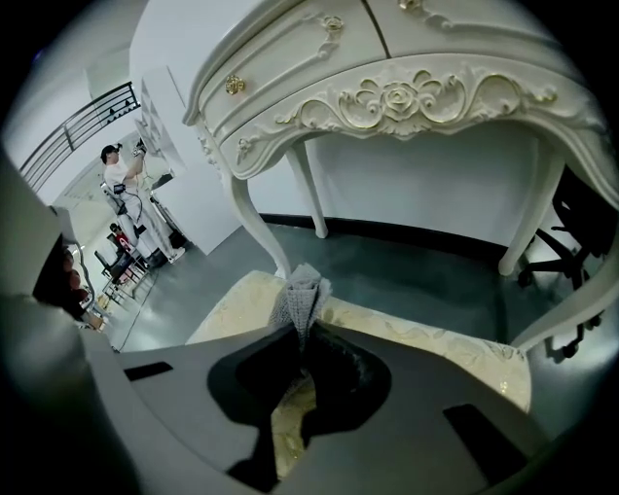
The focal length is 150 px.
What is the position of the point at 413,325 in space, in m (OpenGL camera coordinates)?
(0.080, -0.060, -0.092)

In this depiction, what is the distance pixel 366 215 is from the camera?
2.317ft

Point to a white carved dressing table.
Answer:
[387,87]

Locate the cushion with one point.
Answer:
(437, 344)

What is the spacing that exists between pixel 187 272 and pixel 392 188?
181.1 cm

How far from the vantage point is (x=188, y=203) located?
1.079m

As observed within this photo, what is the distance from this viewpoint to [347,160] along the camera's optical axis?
0.573 metres

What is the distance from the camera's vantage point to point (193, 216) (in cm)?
113.2

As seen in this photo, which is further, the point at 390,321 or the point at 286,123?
the point at 286,123

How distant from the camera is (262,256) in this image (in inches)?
39.59

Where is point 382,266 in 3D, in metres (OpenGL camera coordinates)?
(0.333, -0.089, -0.634)

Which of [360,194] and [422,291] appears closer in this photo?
[422,291]

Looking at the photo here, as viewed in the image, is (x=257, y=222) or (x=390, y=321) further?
(x=257, y=222)

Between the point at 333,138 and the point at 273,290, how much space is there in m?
0.648

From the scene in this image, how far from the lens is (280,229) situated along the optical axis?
45.30 inches

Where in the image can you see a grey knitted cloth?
(300, 295)

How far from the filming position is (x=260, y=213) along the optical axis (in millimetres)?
1284

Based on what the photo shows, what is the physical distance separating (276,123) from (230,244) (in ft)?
4.322

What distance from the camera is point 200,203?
1.158 metres

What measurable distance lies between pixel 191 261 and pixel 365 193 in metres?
1.788
